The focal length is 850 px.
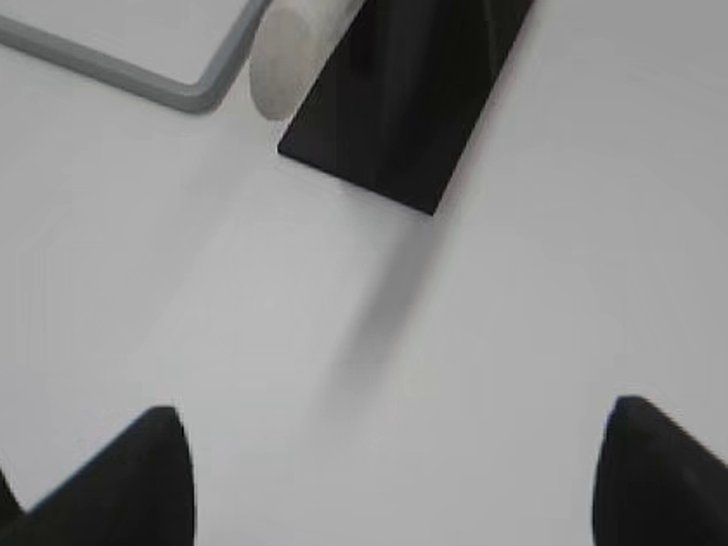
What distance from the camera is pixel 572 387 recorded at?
13.66 inches

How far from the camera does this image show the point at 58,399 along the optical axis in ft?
1.110

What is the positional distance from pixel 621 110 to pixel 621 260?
0.083 metres

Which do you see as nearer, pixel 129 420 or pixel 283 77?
pixel 283 77

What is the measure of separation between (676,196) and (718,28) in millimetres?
107

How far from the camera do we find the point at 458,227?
1.242ft

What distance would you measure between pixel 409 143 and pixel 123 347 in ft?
0.506

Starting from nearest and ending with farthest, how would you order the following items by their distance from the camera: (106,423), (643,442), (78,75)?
(643,442) → (106,423) → (78,75)

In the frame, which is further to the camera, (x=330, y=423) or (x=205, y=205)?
(x=205, y=205)

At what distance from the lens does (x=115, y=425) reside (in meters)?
0.335

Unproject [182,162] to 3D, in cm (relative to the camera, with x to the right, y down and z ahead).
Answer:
(-8.1, -5.0, 38.8)

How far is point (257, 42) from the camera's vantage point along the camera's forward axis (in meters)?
0.240

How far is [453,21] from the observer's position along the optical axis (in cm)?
38.0

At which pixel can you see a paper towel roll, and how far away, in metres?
(328, 6), 0.241 metres

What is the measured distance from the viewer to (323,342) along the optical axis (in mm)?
352

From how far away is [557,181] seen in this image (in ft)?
1.284

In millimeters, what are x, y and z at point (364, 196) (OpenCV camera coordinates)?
(0, -34, 384)

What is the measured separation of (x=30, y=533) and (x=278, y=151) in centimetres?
31.5
